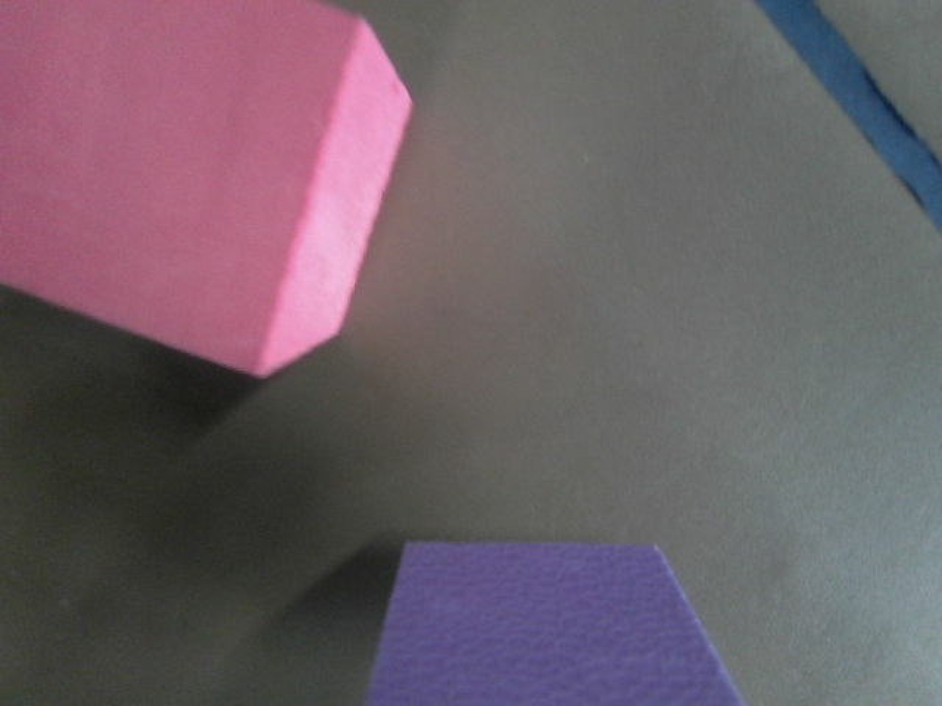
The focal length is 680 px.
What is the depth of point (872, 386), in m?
0.174
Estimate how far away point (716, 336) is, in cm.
17.3
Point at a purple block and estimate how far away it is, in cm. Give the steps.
Pixel: (492, 624)
Edge pixels: (384, 624), (699, 624)
Size in the image = 699 - 384 = 315 px
Real size: about 6.3 cm
Distance = focal length * real size / size in the image = 680 * 6.3 / 315 = 13.6 cm
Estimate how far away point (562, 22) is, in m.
0.163
